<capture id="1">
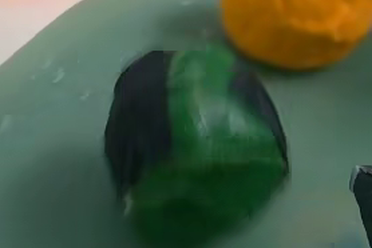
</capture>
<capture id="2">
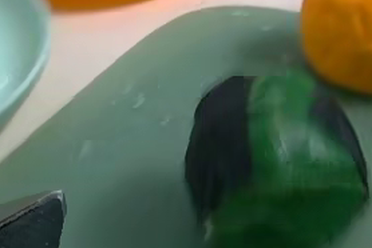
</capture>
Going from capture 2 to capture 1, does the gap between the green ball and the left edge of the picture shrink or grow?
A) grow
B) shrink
B
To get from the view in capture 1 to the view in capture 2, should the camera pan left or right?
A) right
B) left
B
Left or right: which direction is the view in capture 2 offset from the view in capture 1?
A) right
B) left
B
